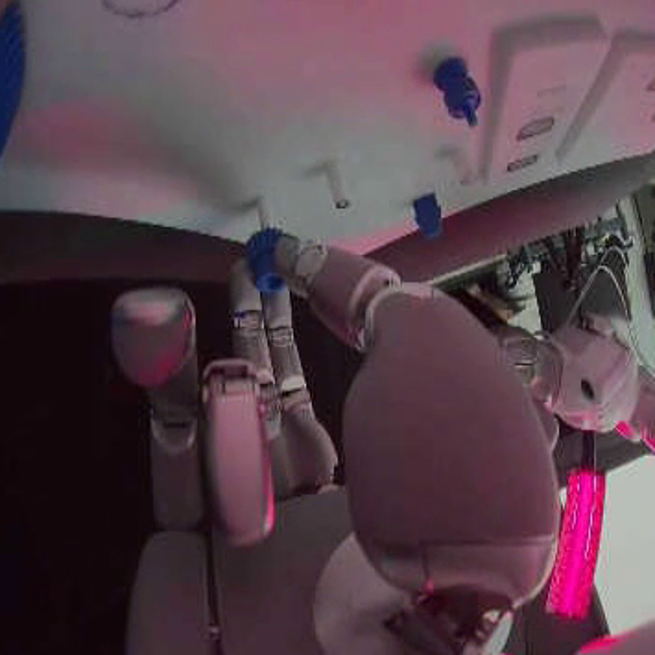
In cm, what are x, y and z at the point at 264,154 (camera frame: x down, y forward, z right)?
(-6.1, 9.8, -2.8)

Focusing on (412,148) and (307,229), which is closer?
(412,148)

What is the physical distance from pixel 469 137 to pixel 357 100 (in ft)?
0.250

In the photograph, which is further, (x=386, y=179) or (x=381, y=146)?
(x=386, y=179)

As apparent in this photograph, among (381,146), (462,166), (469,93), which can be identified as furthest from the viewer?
(462,166)

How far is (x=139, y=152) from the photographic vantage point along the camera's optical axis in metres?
0.069

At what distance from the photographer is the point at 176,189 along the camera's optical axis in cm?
9.5

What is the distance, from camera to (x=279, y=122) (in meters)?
0.085

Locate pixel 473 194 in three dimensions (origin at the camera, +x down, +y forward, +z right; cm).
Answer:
(-9.5, 18.4, 12.5)

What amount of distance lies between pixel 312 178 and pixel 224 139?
0.175ft

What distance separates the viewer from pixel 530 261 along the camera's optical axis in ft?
3.326

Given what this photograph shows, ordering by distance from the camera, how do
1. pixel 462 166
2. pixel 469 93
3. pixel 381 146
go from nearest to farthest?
pixel 469 93, pixel 381 146, pixel 462 166

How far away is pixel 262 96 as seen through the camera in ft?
0.235

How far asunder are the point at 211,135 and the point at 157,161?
2.3 cm

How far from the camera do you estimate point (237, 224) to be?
0.141 metres

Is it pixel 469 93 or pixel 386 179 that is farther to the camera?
pixel 386 179

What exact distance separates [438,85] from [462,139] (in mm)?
48

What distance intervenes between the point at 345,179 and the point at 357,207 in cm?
3.6

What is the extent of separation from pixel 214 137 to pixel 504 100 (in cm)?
12.5

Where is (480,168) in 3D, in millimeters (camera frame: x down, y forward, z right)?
(-92, 144, 107)

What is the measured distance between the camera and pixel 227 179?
10.4 centimetres

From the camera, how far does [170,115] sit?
63mm

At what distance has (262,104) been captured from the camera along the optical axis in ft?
0.245
